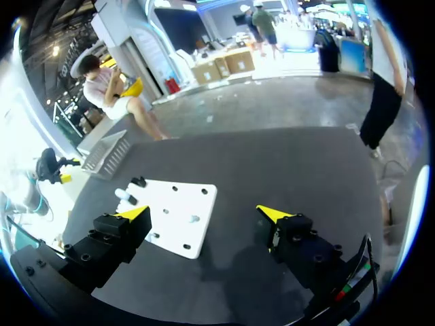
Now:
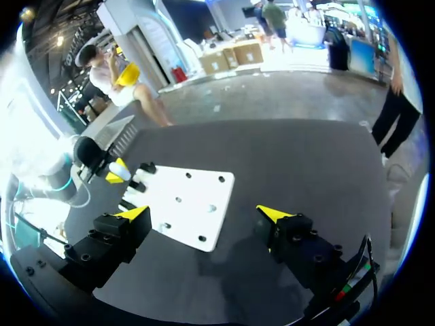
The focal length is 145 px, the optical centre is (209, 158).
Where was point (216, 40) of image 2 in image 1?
[208, 49]
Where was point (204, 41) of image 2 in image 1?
[196, 51]
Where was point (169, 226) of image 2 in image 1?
[158, 236]
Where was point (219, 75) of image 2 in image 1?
[212, 84]
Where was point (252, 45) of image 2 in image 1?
[243, 53]
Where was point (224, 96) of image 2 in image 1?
[217, 106]
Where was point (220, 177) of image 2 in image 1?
[203, 189]
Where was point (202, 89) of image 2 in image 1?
[195, 99]
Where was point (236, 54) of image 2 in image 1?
[228, 63]
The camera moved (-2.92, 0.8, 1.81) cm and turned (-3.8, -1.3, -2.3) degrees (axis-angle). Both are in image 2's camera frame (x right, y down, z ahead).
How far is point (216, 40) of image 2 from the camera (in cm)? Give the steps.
Match in image 1: (208, 49)
Lens distortion: too large to triangulate
Depth ≈ 318.0 cm
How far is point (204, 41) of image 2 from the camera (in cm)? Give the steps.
Match in image 1: (196, 51)
Lens distortion: too large to triangulate
Depth ≈ 315.1 cm
